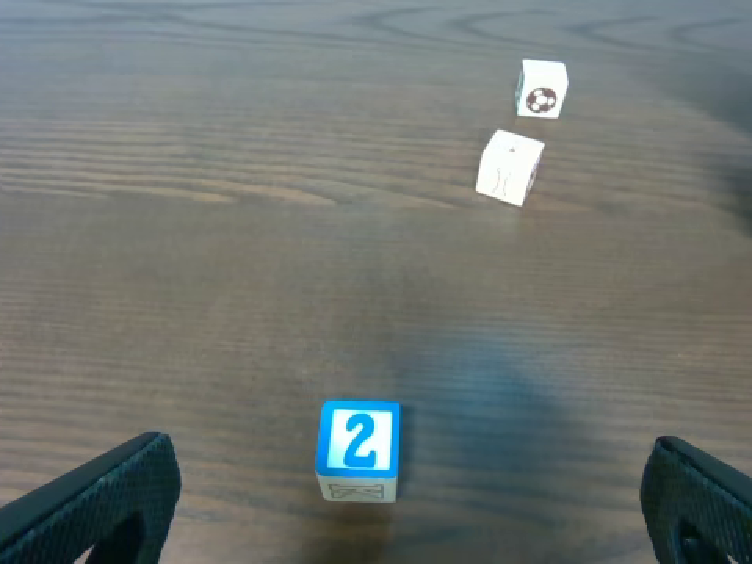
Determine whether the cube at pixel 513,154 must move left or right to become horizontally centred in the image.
left
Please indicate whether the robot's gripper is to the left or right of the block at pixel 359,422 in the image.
right
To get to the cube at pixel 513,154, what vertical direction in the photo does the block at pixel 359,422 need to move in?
up
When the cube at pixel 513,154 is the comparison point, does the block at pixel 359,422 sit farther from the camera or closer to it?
closer
